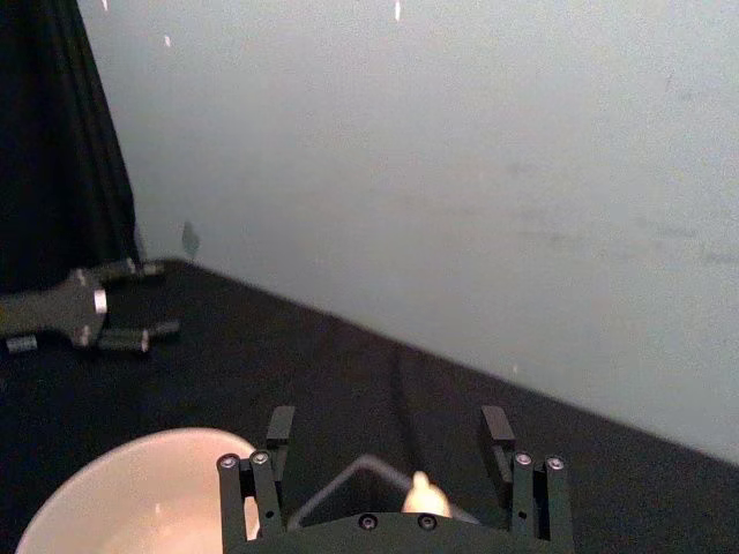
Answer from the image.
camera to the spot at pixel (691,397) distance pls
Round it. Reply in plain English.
About 37 cm from the camera.
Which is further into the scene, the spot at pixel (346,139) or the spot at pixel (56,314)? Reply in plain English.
That's the spot at pixel (346,139).
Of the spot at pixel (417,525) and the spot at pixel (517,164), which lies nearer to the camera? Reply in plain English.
That's the spot at pixel (417,525).
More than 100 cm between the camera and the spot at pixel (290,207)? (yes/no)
No
